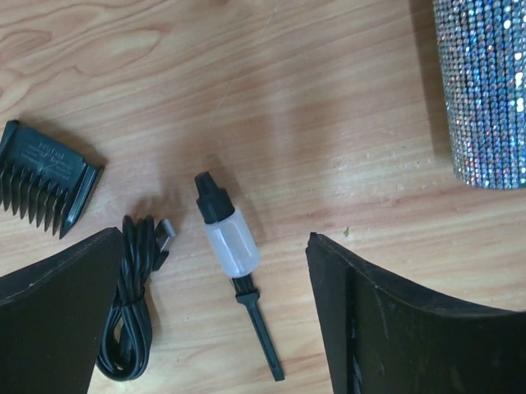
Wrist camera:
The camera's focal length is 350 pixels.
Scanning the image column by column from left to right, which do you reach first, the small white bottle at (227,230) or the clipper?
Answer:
the clipper
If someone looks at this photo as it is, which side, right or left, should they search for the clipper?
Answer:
left
